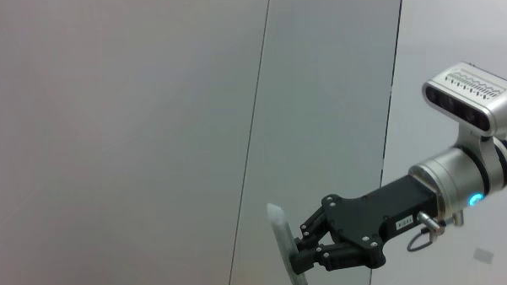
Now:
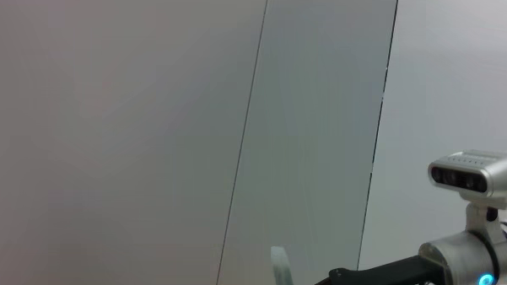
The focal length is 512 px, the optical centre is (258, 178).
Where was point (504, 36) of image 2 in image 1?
out of view
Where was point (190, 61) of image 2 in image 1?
[194, 60]
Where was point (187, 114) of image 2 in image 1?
[194, 112]
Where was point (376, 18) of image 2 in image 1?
[381, 11]
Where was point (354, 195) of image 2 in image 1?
[366, 189]
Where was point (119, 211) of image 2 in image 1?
[130, 209]
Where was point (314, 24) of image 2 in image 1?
[317, 19]
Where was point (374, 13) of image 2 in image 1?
[379, 6]
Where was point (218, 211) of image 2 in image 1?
[229, 207]
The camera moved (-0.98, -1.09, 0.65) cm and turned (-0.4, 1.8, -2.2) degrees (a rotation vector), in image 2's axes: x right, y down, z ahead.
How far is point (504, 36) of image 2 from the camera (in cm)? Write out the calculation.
Match in image 1: out of view, so can't triangulate
Depth ≈ 92.9 cm
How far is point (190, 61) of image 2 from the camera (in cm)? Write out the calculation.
Match in image 1: (194, 60)
Lens distortion: small
With the camera's turn undone = (194, 60) rotated by (0.4, -1.8, 2.2) degrees = (182, 53)
Shift in x = 182 − 190 = -8 px, too small to triangulate
Depth ≈ 61.5 cm
